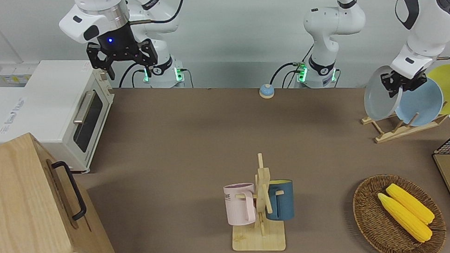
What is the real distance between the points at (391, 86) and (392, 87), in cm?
0.5
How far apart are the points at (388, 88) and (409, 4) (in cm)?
26.5
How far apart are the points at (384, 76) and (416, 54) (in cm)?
14.3
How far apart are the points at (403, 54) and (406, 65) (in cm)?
3.1
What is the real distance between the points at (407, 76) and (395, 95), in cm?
20.5
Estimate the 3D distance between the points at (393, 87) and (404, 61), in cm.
16.1
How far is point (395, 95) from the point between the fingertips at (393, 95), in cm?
1.2
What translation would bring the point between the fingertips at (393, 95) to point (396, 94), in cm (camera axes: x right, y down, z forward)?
0.5, -0.1, -1.1
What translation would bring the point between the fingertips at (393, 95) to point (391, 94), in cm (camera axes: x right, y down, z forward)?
-1.6, -0.2, -1.9
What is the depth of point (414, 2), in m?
0.681
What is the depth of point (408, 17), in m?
0.698
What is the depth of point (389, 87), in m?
0.880
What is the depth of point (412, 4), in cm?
68.2
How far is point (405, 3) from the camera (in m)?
0.696
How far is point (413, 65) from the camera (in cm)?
72.7
